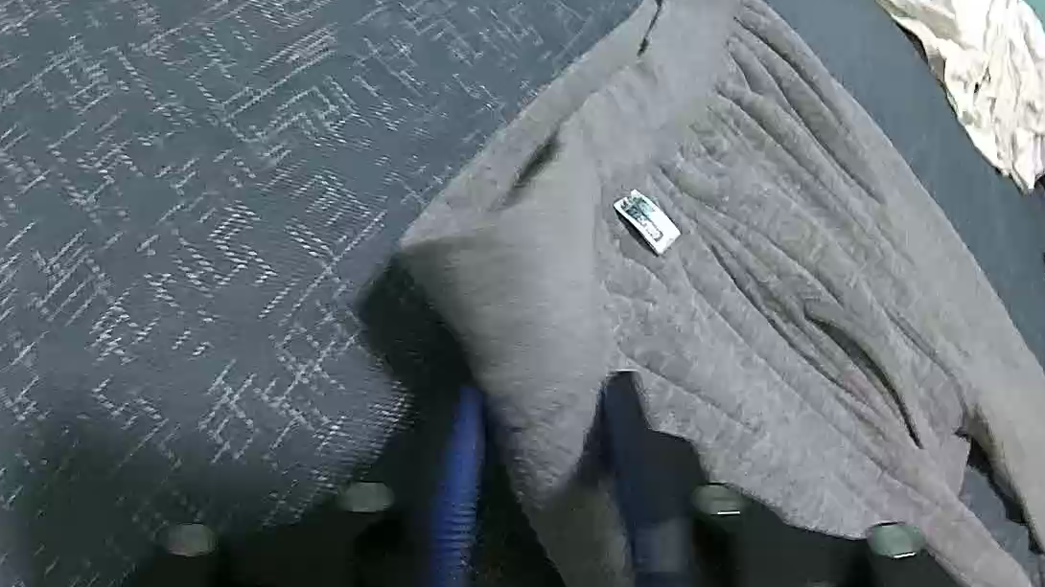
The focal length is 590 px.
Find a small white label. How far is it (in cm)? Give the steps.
Pixel: (648, 222)
Edges: (626, 197), (671, 244)
Size in the image = √((671 − 626)² + (244 − 197)²) = 65 px
Actual size ≈ 2.3 cm
Depth = focal length × actual size ÷ size in the image = 590 × 2.3 ÷ 65 = 20.9 cm
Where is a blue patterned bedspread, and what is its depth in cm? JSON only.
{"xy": [105, 7], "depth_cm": 13.7}
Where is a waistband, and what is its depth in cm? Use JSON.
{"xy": [537, 324], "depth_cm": 13.7}
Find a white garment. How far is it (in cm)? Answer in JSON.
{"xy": [996, 64], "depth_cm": 65.8}
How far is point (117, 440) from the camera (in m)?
0.099
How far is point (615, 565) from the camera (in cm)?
12.4
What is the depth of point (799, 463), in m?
0.194
